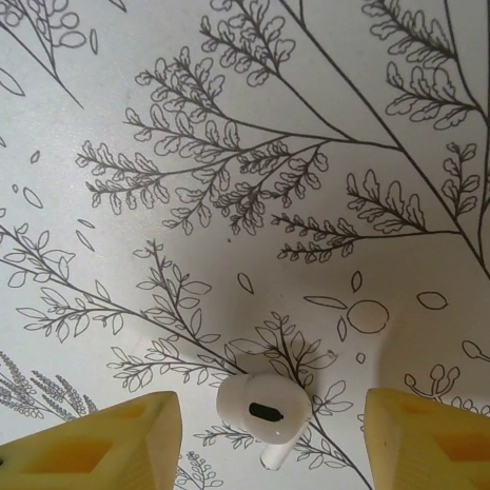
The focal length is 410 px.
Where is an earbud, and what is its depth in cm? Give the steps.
Position in the image: (268, 406)
Edge pixels: (244, 430), (296, 384)
Span in the image = sqrt((296 - 244)^2 + (430 - 384)^2) = 69 px
Real span ≈ 1.6 cm
Depth = focal length * real span / span in the image = 410 * 1.6 / 69 = 9.5 cm
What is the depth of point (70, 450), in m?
0.07
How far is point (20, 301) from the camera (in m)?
0.10
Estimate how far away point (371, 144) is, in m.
0.07
